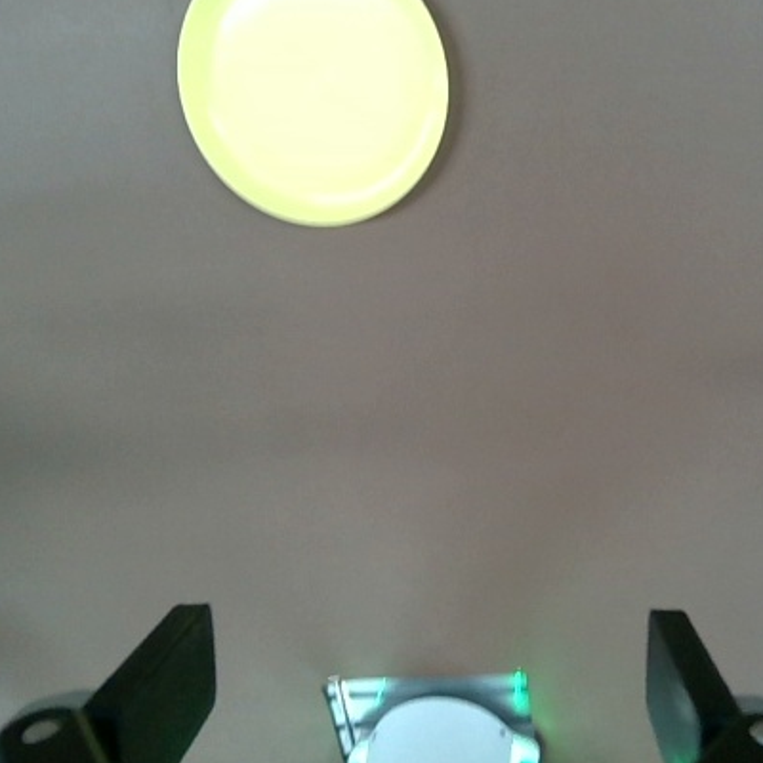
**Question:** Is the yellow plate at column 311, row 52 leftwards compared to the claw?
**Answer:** Yes

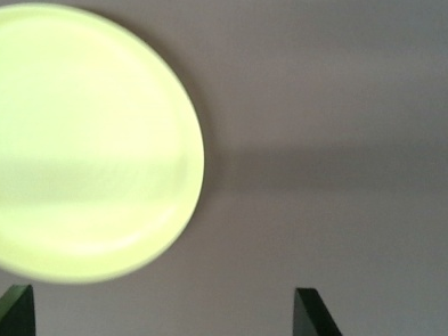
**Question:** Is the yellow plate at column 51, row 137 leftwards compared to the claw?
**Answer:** Yes

